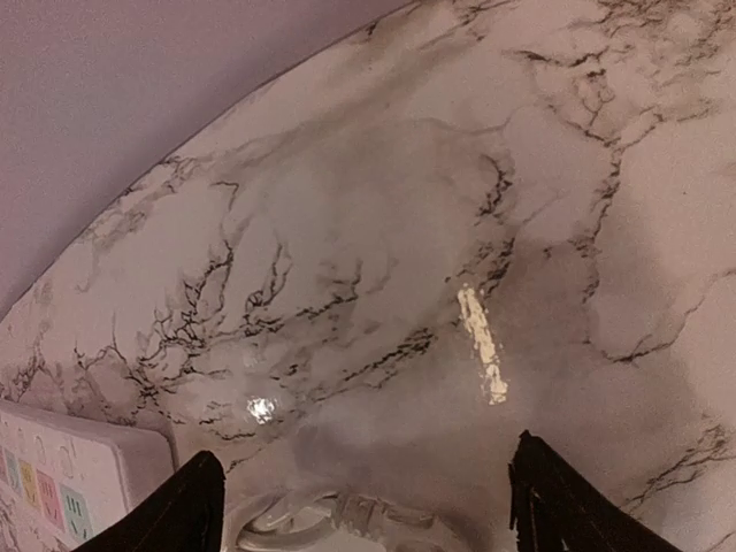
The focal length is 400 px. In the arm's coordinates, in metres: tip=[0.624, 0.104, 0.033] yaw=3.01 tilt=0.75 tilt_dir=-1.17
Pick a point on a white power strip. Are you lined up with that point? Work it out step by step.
White power strip: pixel (77, 474)
Where the gripper would land if lowered straight down: (392, 453)
Error right in the image ≈ -0.147 m
Error up in the image ≈ -0.036 m
Image right, in the arm's axes = (cos(yaw), sin(yaw)) = (cos(3.01), sin(3.01)) = (-0.991, 0.131)
Image up, in the arm's axes = (-sin(yaw), cos(yaw)) = (-0.131, -0.991)
Move = error right × image right + error up × image up = -0.147 × (-0.991, 0.131) + (-0.036) × (-0.131, -0.991) = (0.150, 0.016) m
New position = tip + move = (0.624, 0.104) + (0.150, 0.016) = (0.774, 0.120) m
Distance to move = √(0.150² + 0.016²) = 0.151 m
Lined up (within 0.02 m)? 0.151 ≥ 0.02, so no
